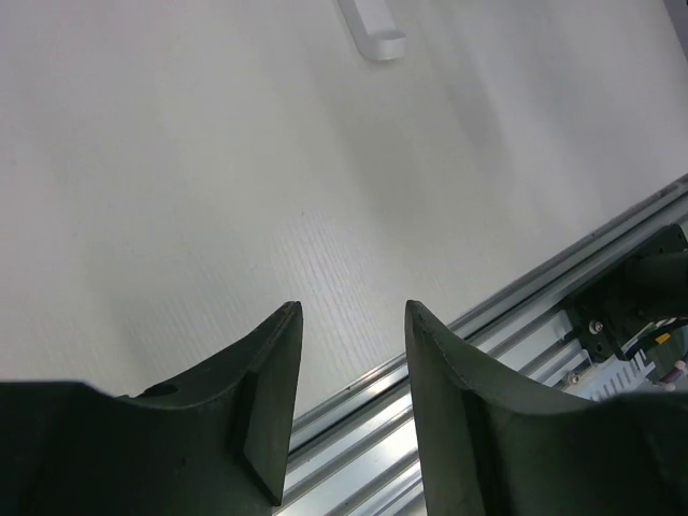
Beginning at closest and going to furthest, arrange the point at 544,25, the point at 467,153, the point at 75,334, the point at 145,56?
the point at 75,334 < the point at 145,56 < the point at 467,153 < the point at 544,25

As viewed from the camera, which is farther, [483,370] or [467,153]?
[467,153]

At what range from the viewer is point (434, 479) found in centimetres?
9.6

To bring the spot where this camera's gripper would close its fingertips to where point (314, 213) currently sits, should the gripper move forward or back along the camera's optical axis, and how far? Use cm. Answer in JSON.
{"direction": "forward", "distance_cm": 15.7}

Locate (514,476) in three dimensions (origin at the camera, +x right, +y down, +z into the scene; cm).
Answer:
(2.2, 2.9, 5.5)

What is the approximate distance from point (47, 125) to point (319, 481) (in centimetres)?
28.6

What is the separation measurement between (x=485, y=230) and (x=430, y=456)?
0.296 metres

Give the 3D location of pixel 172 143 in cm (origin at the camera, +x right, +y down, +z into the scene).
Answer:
(-11.7, -7.6, 27.7)

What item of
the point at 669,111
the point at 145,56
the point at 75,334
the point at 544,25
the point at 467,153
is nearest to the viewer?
the point at 75,334

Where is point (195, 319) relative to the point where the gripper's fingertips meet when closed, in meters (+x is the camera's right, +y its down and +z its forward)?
(-0.100, 0.020, 0.119)

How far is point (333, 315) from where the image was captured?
0.306 metres

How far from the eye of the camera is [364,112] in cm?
33.7

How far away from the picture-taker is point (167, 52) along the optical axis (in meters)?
0.283

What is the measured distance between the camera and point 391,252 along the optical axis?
331 millimetres

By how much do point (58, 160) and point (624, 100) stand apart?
0.551 metres

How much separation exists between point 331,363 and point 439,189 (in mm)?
170

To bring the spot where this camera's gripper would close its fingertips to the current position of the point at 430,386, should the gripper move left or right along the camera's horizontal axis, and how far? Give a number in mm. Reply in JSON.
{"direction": "right", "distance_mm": 19}

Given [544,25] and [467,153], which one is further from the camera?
[544,25]

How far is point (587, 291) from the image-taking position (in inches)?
15.54

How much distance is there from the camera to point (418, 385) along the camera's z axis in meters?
0.122

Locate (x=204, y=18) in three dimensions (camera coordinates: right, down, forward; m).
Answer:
(-0.103, -0.171, 0.296)

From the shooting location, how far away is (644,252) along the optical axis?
0.434 meters

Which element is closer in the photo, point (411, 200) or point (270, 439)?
point (270, 439)

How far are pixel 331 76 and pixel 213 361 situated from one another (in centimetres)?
29.0

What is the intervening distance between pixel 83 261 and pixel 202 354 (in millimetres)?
90

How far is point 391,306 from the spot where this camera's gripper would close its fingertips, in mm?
180

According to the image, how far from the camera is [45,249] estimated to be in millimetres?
242
